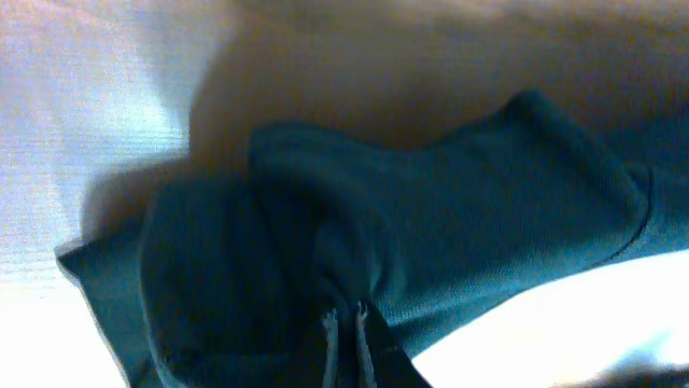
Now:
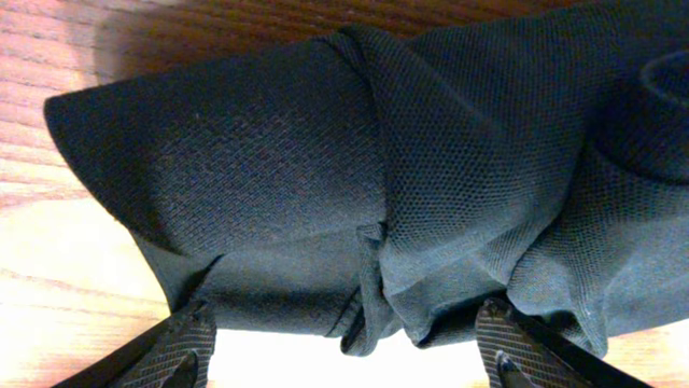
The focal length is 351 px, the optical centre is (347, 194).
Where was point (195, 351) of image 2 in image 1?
on the gripper
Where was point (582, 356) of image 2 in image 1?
on the gripper
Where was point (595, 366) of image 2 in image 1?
on the gripper
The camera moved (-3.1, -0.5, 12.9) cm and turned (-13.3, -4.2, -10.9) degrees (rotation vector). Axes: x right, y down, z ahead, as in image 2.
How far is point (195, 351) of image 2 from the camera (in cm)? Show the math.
Match in image 1: it moves with the camera, so can't triangulate
Estimated depth ~ 8.4 cm
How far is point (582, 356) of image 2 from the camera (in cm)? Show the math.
Match in image 1: it moves with the camera, so can't triangulate
Estimated depth ~ 6.3 cm
